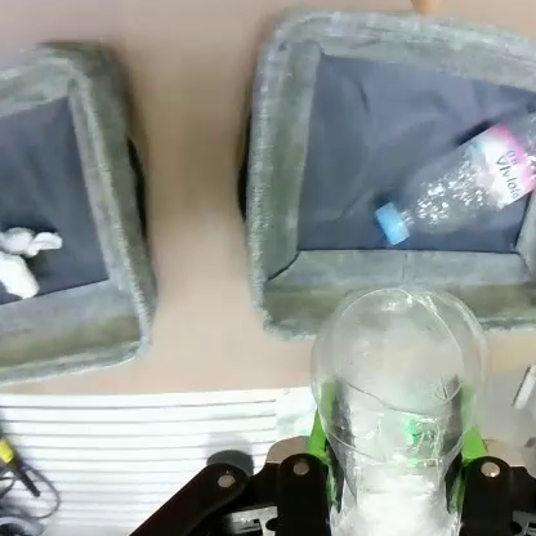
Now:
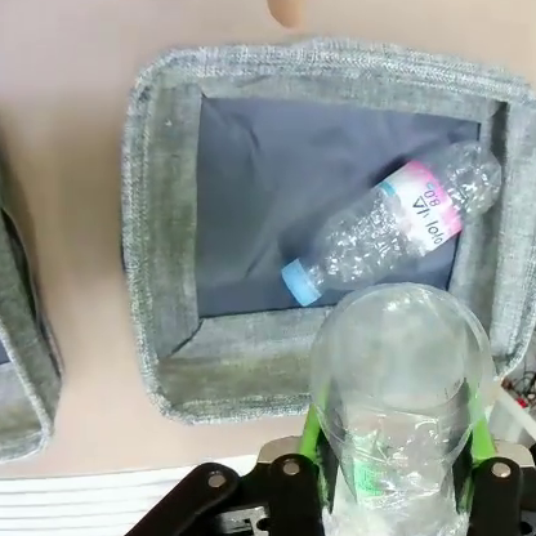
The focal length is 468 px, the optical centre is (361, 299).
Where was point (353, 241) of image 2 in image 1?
[441, 190]
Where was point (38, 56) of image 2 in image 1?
[167, 2]
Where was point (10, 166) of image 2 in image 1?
[135, 98]
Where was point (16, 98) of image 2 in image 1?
[144, 37]
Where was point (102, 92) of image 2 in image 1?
[226, 39]
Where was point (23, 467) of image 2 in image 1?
[107, 380]
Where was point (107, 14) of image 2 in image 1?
out of view
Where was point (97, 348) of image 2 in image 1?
[198, 270]
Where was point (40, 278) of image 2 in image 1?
[153, 201]
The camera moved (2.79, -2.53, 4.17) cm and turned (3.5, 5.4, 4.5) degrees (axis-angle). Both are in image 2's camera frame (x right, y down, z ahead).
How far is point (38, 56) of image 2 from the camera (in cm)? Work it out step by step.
Match in image 1: (167, 2)
Lens distortion: too large to triangulate
Depth by eye ≈ 21.2 cm
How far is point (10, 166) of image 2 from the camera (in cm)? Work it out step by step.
Match in image 1: (135, 98)
Lens distortion: too large to triangulate
Depth by eye ≈ 22.6 cm
